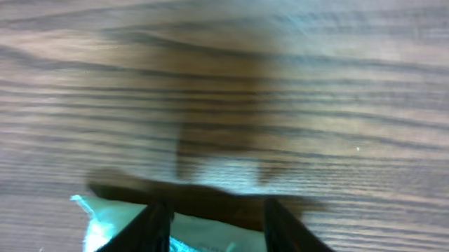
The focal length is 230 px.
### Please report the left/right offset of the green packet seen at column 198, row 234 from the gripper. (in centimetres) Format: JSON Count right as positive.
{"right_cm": -1.1}

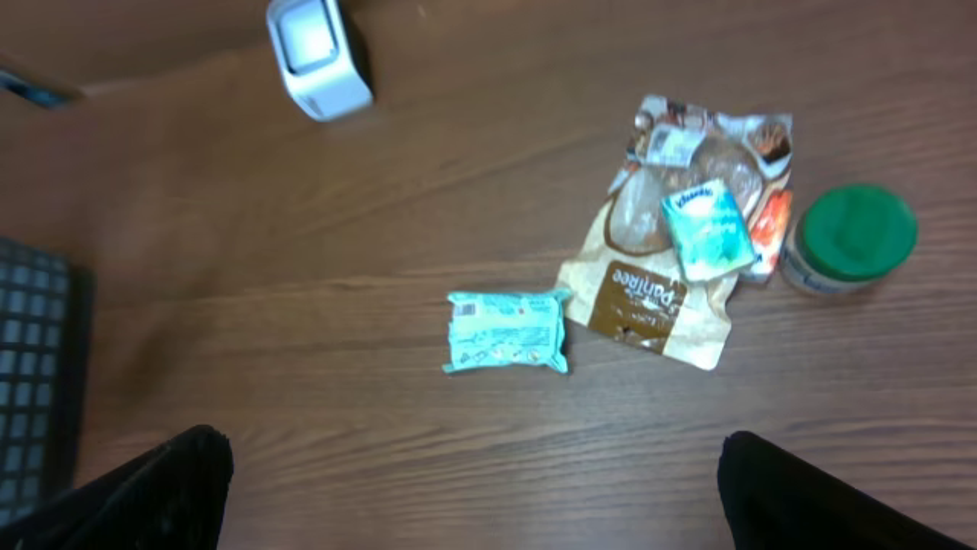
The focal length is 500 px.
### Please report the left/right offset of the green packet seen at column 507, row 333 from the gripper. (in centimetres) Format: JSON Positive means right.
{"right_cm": 1.9}

